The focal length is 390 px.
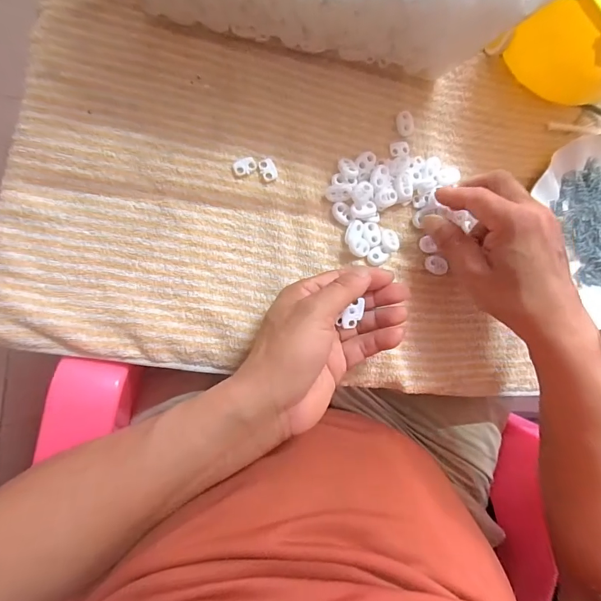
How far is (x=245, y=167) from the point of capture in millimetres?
314

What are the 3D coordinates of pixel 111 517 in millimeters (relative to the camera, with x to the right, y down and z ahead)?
(-111, 128, 234)

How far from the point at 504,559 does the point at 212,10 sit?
566 millimetres

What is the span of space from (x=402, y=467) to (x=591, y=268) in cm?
27.9

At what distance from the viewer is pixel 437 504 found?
287 millimetres

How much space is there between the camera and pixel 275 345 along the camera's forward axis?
24.5 cm

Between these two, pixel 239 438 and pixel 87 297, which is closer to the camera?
pixel 239 438

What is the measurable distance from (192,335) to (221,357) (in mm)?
29

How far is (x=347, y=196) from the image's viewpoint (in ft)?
1.07

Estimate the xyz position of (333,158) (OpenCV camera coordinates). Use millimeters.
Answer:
(29, -124, 335)

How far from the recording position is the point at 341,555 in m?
0.23

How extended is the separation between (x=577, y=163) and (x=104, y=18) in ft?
1.43

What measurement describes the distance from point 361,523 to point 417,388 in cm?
13.1

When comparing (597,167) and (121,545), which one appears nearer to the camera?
(121,545)

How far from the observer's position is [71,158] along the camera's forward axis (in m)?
0.29

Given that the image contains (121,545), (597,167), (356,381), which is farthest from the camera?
(597,167)

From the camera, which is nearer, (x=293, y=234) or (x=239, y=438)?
(x=239, y=438)

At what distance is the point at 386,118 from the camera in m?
0.34

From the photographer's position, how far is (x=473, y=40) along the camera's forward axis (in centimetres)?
28.3

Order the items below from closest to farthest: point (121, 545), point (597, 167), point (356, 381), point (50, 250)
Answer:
point (121, 545)
point (50, 250)
point (356, 381)
point (597, 167)

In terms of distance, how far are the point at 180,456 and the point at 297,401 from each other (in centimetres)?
7.7

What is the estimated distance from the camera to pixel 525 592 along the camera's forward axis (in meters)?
0.39

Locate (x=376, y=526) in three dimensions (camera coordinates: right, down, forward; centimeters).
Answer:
(4.9, 14.6, 25.5)
